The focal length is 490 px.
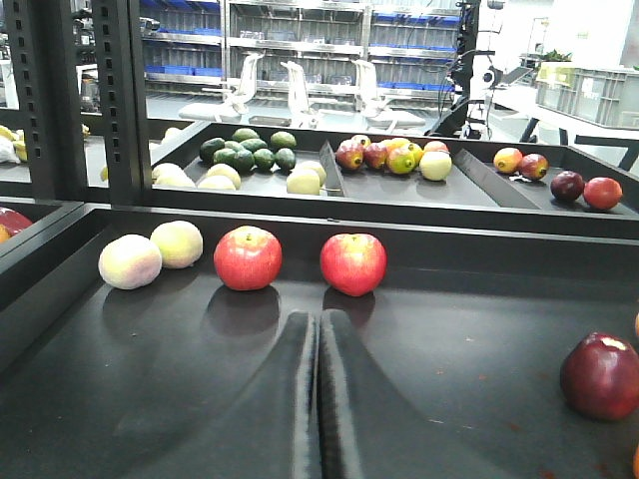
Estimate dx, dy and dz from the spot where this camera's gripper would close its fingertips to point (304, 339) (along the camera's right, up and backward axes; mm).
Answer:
(-3, 7, 21)

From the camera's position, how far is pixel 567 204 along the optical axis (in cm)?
122.9

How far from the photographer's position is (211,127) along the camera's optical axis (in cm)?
155.3

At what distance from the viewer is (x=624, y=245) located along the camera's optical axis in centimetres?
80.7

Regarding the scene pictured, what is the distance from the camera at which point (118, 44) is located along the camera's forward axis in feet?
2.484

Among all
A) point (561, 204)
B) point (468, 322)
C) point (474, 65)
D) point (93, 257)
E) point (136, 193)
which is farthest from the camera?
point (474, 65)

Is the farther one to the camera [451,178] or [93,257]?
[451,178]

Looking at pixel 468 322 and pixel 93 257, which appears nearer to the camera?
pixel 468 322

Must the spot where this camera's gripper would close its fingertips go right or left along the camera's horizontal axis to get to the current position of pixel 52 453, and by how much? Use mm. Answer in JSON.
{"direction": "left", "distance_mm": 230}

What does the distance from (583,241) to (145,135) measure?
2.492 feet

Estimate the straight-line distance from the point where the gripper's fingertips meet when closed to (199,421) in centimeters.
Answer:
40.9

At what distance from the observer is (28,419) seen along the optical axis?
0.472 m

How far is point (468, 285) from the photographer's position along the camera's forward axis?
78.9 cm

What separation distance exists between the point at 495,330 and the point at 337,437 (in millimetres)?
650

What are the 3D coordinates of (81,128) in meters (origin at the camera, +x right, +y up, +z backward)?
(-0.419, 0.174, -0.890)

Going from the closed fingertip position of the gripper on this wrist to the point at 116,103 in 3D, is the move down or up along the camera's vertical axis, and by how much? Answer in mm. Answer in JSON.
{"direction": "up", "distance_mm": 225}

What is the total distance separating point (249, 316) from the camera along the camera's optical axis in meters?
0.666

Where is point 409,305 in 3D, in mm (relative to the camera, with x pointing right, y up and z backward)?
(136, -117, -718)

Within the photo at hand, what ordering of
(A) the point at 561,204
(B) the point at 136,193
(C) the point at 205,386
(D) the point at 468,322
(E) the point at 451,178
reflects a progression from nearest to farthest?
(C) the point at 205,386 → (D) the point at 468,322 → (B) the point at 136,193 → (A) the point at 561,204 → (E) the point at 451,178

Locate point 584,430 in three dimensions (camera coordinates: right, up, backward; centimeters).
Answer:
(26.9, -20.6, -49.8)

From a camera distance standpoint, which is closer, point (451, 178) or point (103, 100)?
point (103, 100)

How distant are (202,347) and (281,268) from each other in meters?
0.240

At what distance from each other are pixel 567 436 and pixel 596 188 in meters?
0.831

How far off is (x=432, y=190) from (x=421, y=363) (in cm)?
75.4

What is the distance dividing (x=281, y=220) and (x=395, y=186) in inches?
21.31

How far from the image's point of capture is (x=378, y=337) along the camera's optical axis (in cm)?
63.6

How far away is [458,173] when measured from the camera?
1.463 metres
